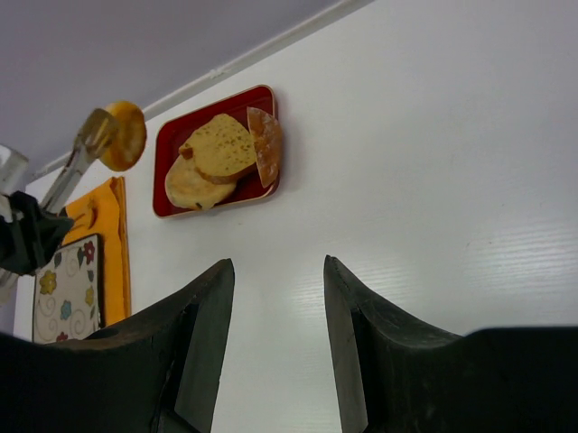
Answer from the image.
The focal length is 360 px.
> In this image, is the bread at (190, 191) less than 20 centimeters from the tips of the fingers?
no
